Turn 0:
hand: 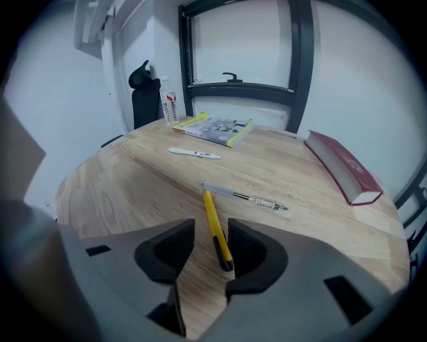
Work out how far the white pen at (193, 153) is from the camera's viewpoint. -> 234 mm
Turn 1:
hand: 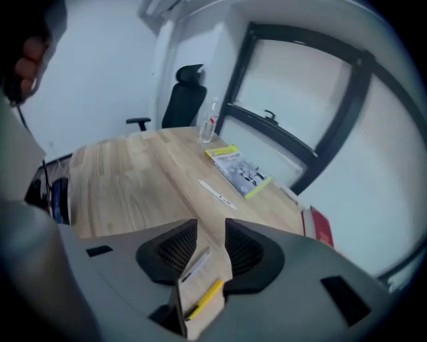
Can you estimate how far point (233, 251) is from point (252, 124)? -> 903 mm
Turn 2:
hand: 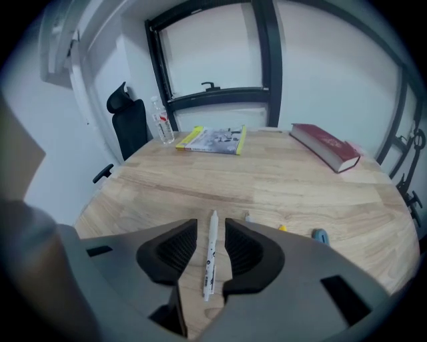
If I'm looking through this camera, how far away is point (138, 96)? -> 562 mm
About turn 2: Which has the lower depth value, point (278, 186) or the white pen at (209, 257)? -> The white pen at (209, 257)
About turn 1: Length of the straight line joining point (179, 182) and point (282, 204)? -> 402 mm
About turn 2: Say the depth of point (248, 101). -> 657 mm
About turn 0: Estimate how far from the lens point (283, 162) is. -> 213 mm
